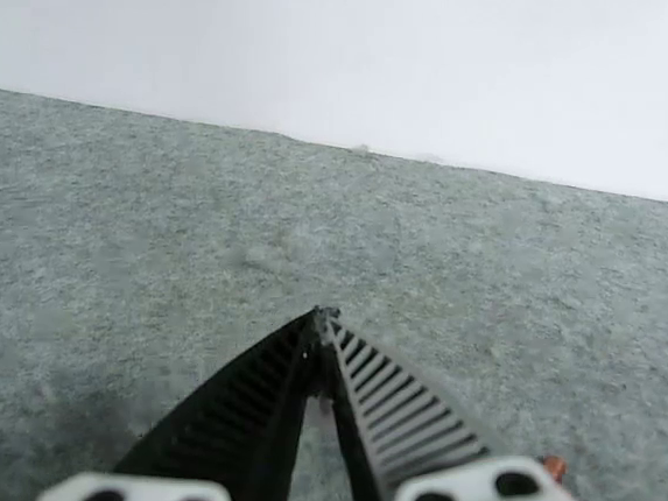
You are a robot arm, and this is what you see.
Straight-line distance, the white wall at (441,53) to the surface at (500,234)? I need it in inches. Format: JSON

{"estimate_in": 5.9}

What is the direct line distance between the surface at (323,25) and the surface at (192,297)? I need it in inches. Format: JSON

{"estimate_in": 9.4}

Who is nearer to the camera, the white wall at (441,53) or the surface at (619,366)? Format: JSON

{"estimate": "surface at (619,366)"}

What is the distance between the camera and the surface at (192,297)? I need it in inches. Format: JSON

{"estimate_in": 11.0}

what is distance between the surface at (307,108) and the surface at (463,42)
I need it in inches. Format: JSON

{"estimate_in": 5.3}

Looking at this photo, what's the depth of the surface at (493,485)? I need it in inches. Format: JSON

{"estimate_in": 2.9}

For this image, determine the depth of the surface at (463,42). I need it in inches. Format: JSON

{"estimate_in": 15.5}

Is the surface at (323,25) in excess of 32in from the lens? Format: JSON

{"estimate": false}

